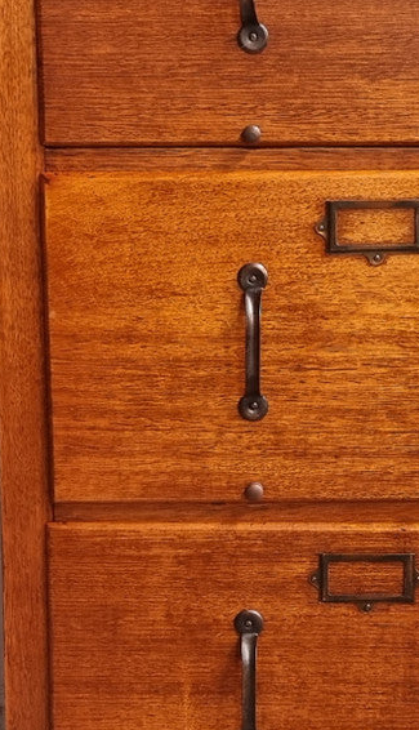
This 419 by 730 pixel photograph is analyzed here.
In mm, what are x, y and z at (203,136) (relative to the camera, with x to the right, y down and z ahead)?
(-6, -217, 1549)

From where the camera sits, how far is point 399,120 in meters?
1.54

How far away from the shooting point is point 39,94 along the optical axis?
157 cm

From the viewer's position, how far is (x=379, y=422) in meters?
1.58

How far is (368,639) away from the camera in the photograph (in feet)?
5.29

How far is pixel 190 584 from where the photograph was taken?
1.61 meters

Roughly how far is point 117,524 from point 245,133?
0.41 metres

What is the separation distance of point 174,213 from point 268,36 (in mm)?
186

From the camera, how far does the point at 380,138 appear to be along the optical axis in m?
1.54

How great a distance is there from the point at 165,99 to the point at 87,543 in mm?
442

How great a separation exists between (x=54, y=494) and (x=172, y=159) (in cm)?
35

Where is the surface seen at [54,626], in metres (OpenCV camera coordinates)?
(-0.16, 0.26, 1.62)

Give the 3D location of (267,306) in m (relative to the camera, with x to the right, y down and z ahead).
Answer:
(0.06, -0.06, 1.56)

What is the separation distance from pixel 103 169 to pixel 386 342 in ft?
1.05

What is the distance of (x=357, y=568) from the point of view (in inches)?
63.1

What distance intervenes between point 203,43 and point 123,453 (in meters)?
0.40

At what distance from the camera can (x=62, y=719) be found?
1636 mm

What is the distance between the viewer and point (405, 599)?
1.60 m
